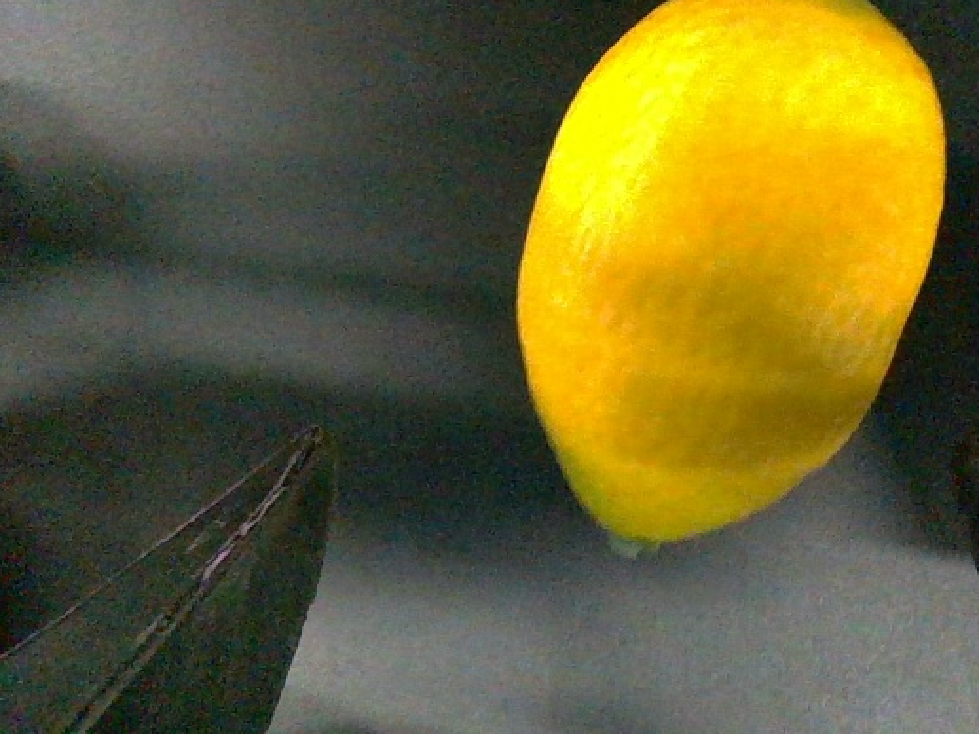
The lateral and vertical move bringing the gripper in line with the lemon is 1.0 cm right and 3.0 cm up.
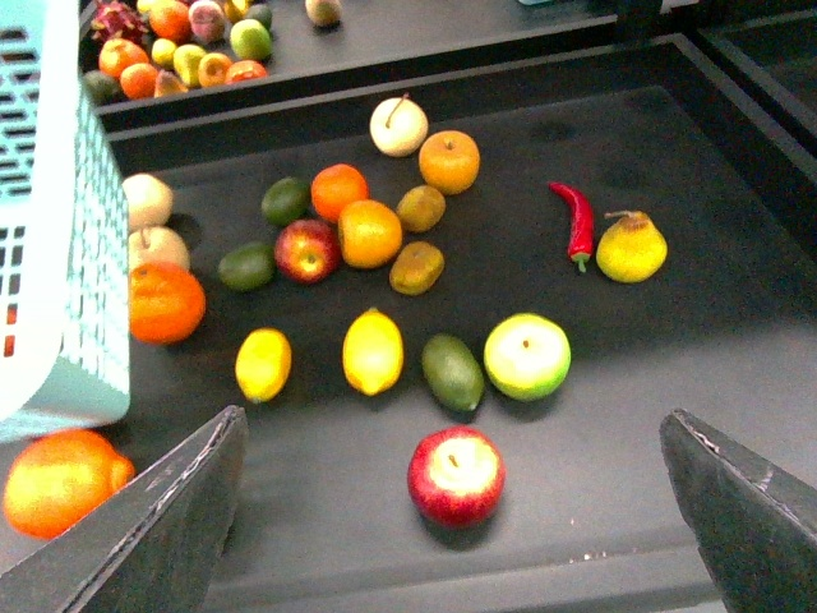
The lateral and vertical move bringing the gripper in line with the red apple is 3.1 cm right and 25.5 cm down.
